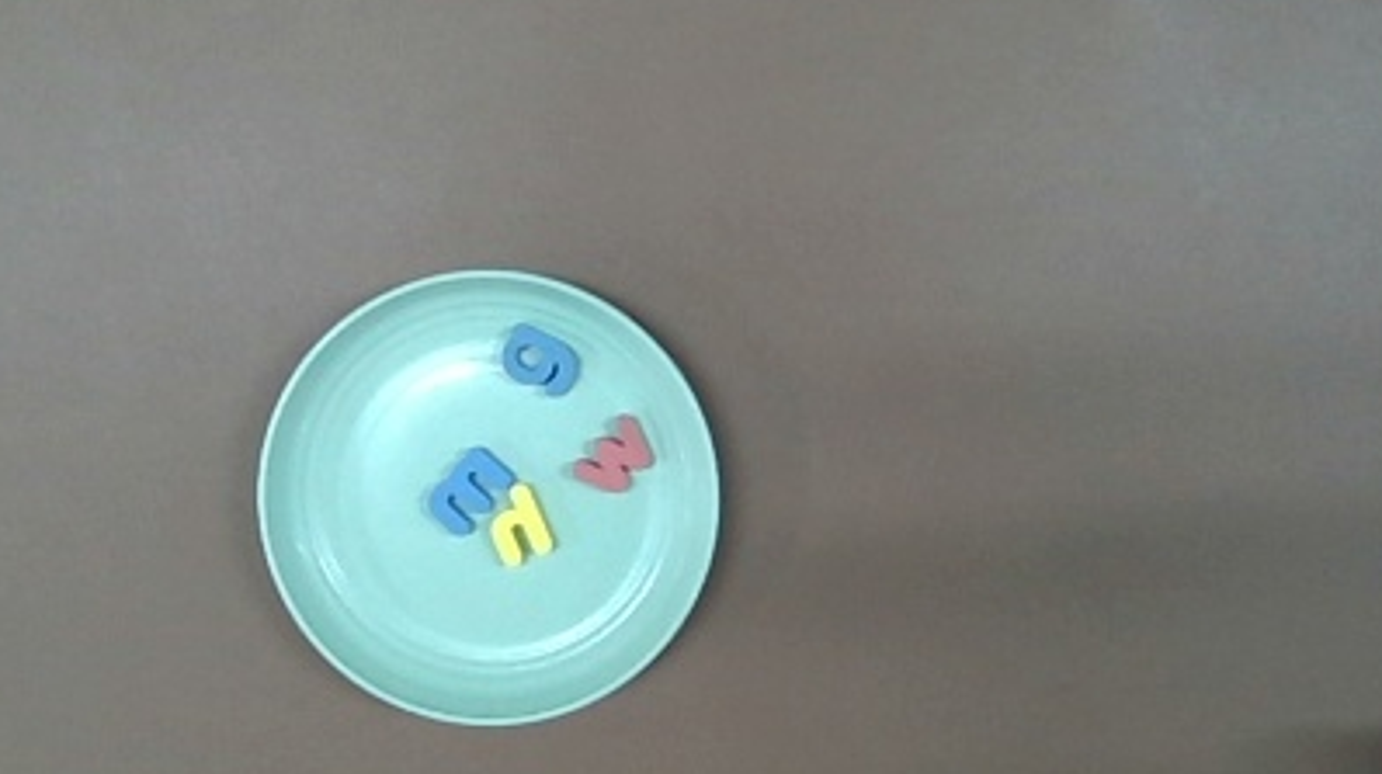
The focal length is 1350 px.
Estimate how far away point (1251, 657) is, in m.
0.62
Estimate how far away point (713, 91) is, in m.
0.59
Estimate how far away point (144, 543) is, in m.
0.61
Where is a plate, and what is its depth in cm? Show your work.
Position in the image: (487, 459)
Endpoints: (387, 293), (590, 699)
Apparent size = sqrt((590 - 387)^2 + (699 - 293)^2) = 454 px
Real size: about 19.9 cm
Distance = focal length * real size / apparent size = 1350 * 19.9 / 454 = 59.2 cm
